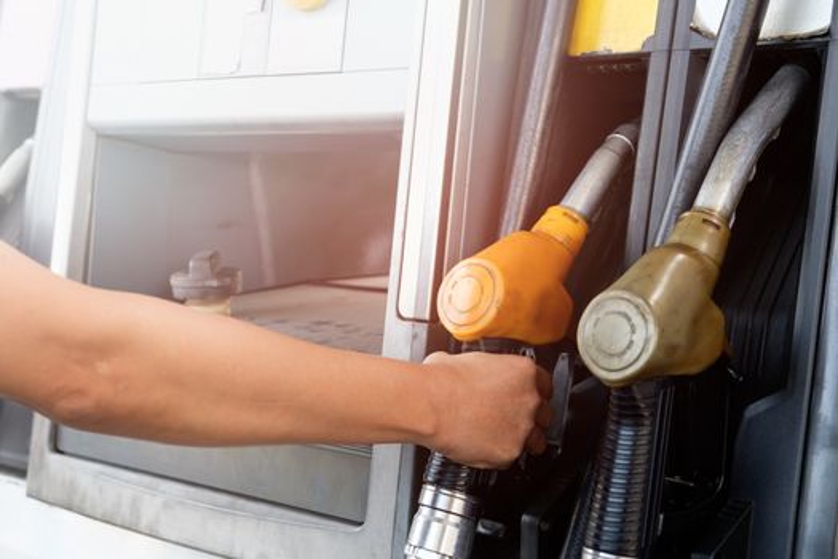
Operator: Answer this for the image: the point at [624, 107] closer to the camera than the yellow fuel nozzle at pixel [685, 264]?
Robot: No.
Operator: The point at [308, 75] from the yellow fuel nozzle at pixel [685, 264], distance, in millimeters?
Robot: Somewhere around 439 mm.
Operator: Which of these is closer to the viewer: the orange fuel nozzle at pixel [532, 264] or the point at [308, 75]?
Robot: The orange fuel nozzle at pixel [532, 264] is closer.
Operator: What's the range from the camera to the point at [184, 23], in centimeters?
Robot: The point at [184, 23] sits about 137.0 cm away.
